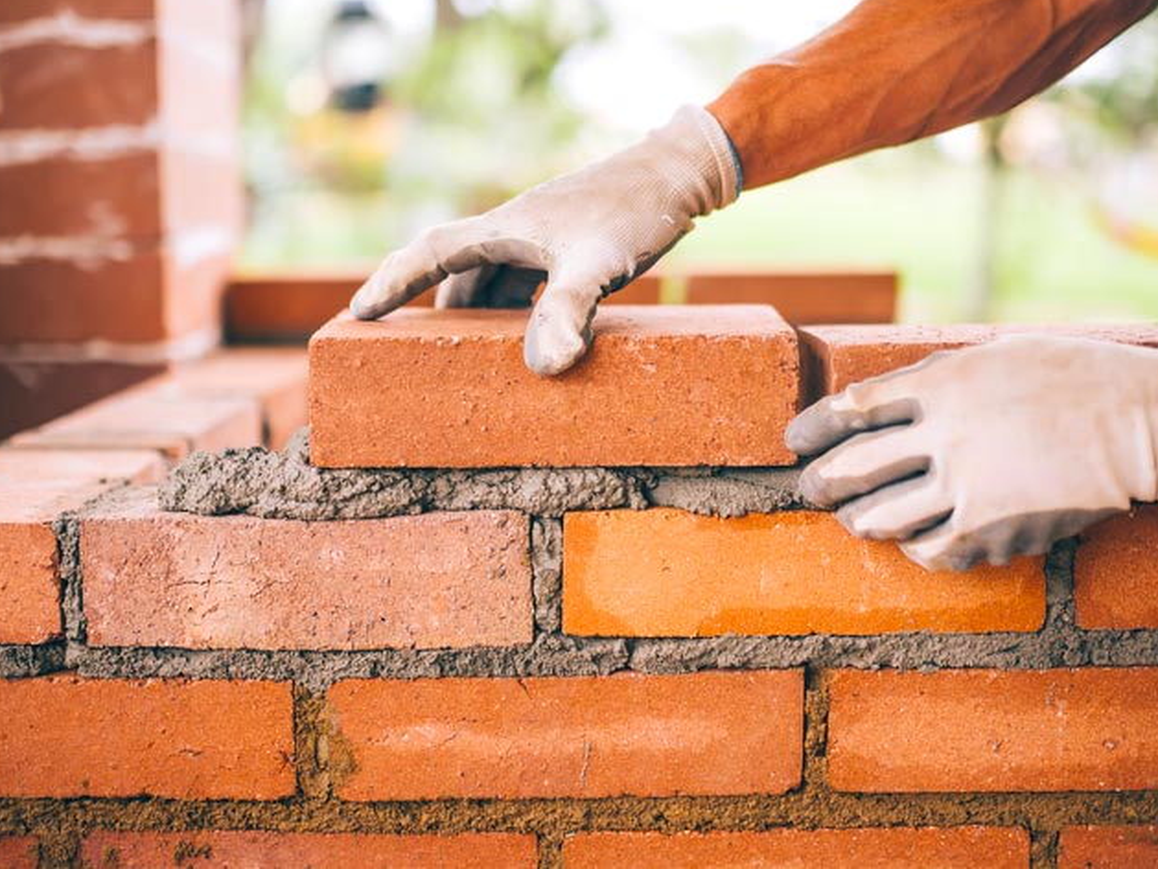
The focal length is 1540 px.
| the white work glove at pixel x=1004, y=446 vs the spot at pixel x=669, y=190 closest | the white work glove at pixel x=1004, y=446 |
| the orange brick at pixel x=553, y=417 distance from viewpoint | 77.5 cm |
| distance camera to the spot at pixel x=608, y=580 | 79.9 cm |
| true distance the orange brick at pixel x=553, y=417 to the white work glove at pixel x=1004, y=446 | 21.9 cm |
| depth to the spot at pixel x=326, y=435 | 78.1 cm |
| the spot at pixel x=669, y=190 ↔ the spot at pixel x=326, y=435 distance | 23.8 cm |
